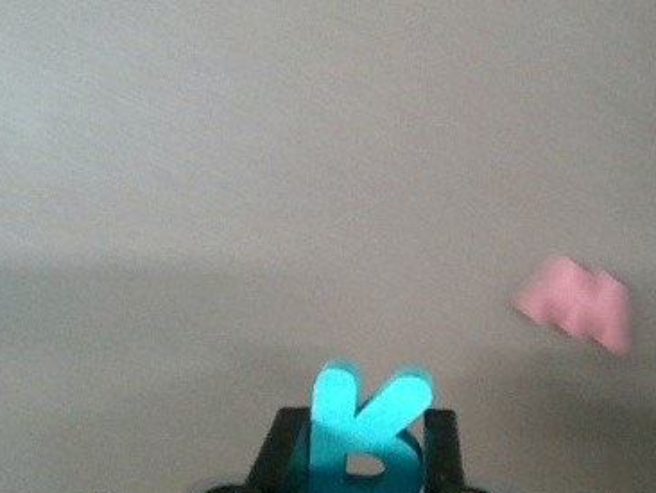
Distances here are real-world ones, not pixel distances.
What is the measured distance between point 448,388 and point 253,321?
0.074 meters

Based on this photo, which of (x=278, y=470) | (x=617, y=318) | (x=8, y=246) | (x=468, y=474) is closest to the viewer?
(x=278, y=470)

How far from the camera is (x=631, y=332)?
0.235 meters

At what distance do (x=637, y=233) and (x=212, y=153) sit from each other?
0.154 metres

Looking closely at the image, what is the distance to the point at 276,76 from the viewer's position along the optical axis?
249 millimetres

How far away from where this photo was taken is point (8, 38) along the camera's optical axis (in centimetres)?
26.4

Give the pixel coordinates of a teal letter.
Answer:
[364, 450]

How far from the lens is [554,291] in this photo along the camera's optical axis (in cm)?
23.2

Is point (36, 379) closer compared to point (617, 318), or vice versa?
point (617, 318)

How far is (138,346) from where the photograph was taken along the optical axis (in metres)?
0.265

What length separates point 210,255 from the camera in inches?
10.16

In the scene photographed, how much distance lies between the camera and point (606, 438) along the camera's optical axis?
24.0 cm

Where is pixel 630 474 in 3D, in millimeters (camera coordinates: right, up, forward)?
(107, -81, 239)

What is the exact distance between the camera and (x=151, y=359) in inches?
10.41

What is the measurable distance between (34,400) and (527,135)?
205mm

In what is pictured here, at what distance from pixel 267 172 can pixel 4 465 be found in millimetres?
148

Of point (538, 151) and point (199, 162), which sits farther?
point (199, 162)

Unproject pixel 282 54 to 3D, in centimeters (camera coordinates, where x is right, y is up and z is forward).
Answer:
(-1.6, 6.9, 24.8)
